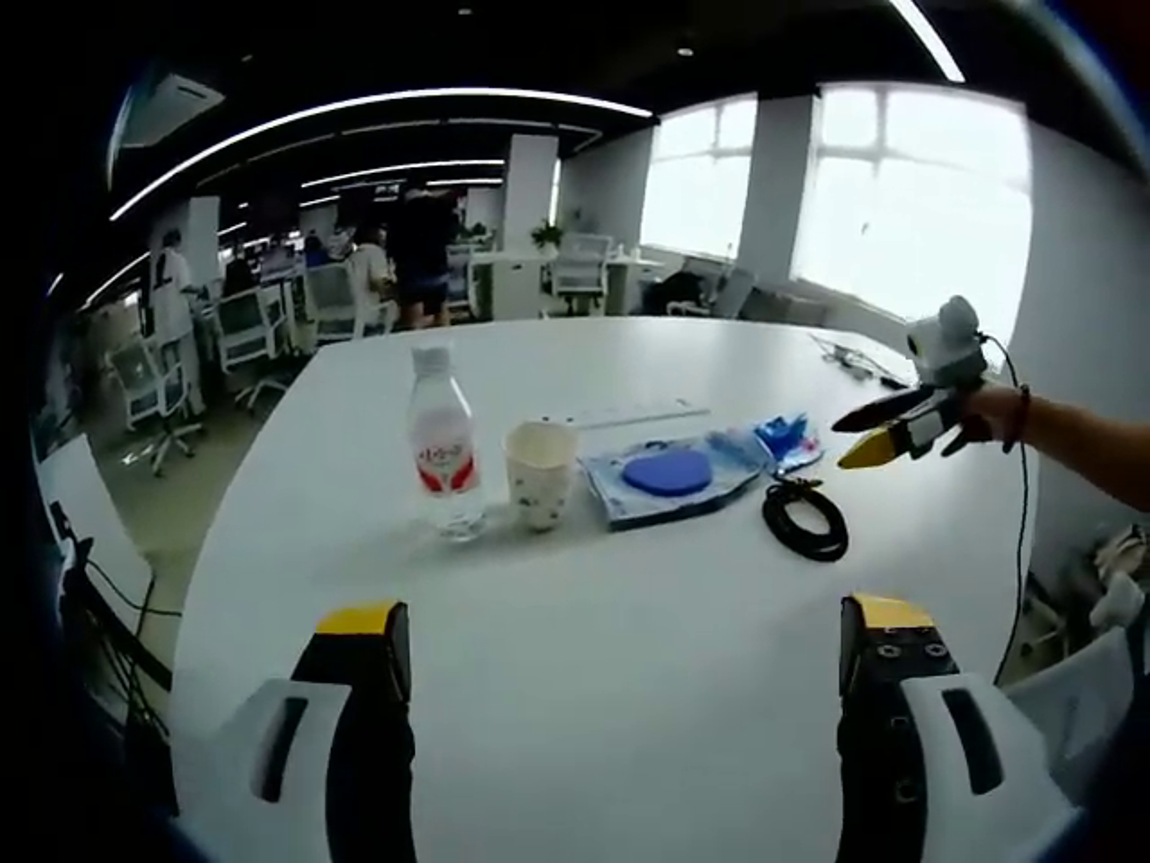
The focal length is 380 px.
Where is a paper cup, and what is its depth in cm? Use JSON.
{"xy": [539, 475], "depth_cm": 29.9}
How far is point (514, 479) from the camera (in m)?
0.313
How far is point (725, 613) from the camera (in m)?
0.279
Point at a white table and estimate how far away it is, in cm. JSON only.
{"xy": [595, 666], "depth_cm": 23.4}
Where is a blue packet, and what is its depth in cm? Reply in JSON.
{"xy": [786, 437], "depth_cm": 50.0}
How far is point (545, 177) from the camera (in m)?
4.510
